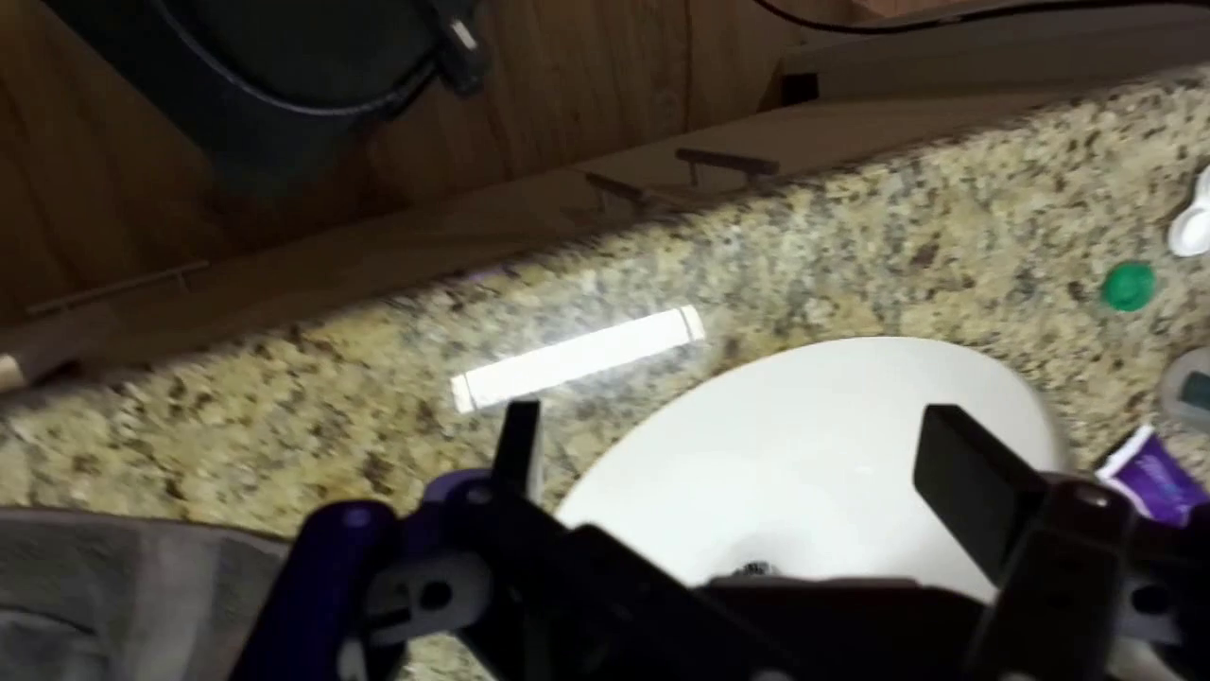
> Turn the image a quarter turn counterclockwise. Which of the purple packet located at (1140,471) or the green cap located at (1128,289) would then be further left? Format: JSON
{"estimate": "the green cap"}
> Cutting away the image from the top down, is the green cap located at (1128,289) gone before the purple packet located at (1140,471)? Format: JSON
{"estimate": "yes"}
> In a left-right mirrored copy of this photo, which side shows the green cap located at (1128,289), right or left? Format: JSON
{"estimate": "left"}
